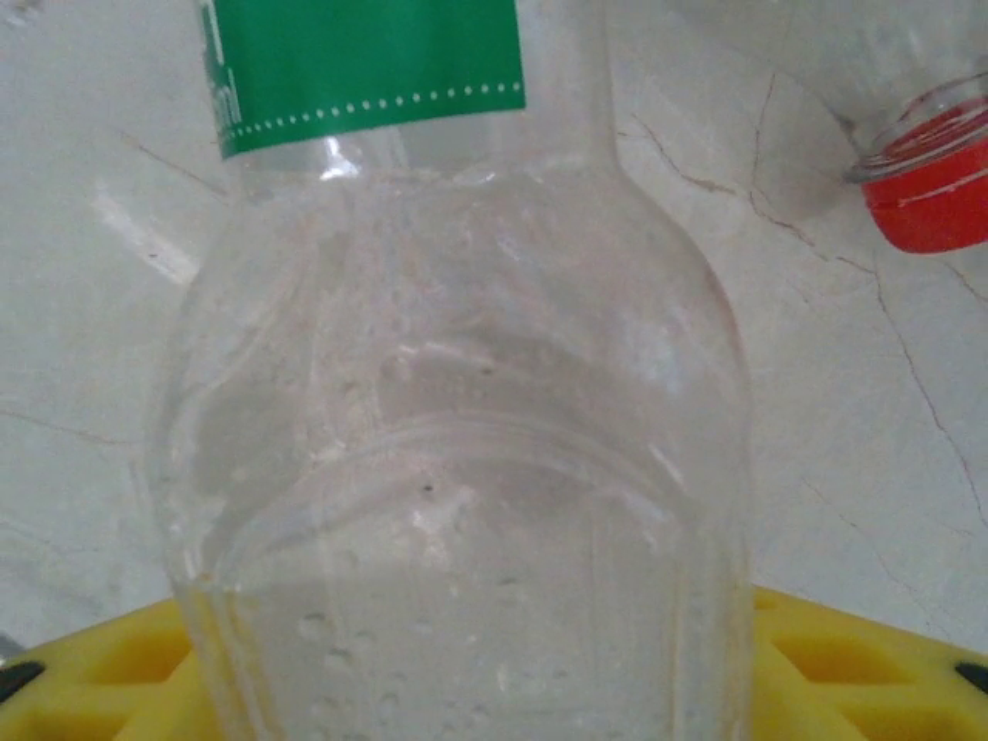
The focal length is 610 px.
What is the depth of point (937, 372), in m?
0.15
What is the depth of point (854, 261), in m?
0.14
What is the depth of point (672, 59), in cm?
13.1
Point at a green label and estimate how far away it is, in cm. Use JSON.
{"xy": [300, 70], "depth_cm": 13.1}
